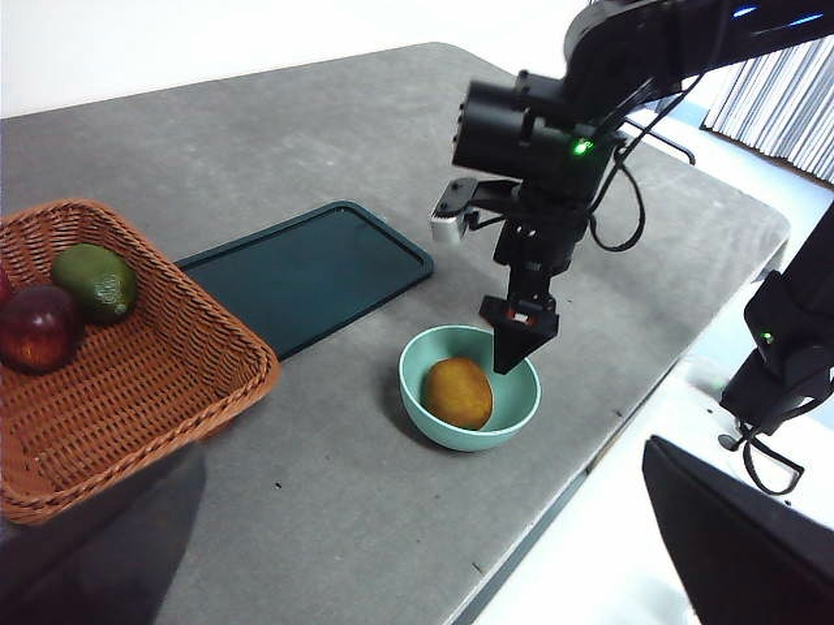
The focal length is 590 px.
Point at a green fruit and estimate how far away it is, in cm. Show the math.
Location: (93, 281)
Edges: (70, 248), (125, 314)
Apparent span = √((125 − 70)² + (314 − 248)²) = 86 px
True span ≈ 7.3 cm
Depth = focal length × true span ÷ apparent span = 590 × 7.3 ÷ 86 = 50.1 cm
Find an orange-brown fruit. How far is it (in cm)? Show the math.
Location: (458, 392)
Edges: (424, 393), (491, 393)
Apparent span = 491 − 424 = 67 px
True span ≈ 5.7 cm
Depth = focal length × true span ÷ apparent span = 590 × 5.7 ÷ 67 = 50.2 cm
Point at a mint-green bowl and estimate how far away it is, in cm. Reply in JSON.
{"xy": [456, 443], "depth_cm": 47.0}
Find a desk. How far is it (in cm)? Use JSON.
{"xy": [326, 119], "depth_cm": 90.0}
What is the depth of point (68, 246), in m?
0.549
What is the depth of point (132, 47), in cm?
80.2
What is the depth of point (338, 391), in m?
0.522
